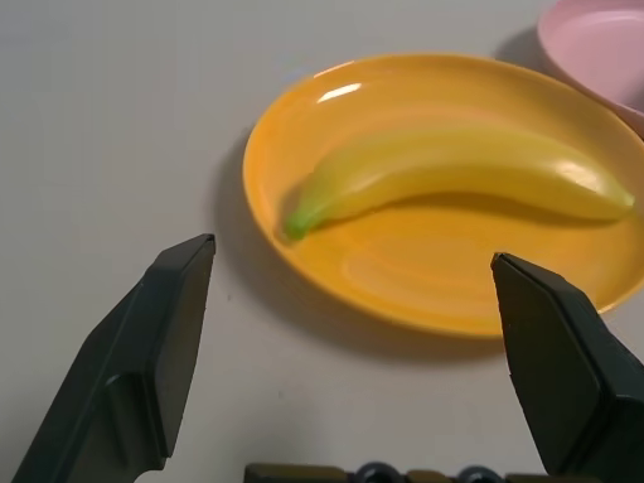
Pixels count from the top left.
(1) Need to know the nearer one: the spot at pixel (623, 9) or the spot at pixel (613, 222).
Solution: The spot at pixel (613, 222).
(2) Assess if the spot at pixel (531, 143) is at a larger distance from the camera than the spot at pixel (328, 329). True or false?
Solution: True.
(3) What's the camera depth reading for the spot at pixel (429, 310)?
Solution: 8.0 in.
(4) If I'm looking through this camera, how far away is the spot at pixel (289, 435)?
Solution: 6.9 in.
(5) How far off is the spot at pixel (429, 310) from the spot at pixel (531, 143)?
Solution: 3.8 in.
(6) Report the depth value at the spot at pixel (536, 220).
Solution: 9.3 in.
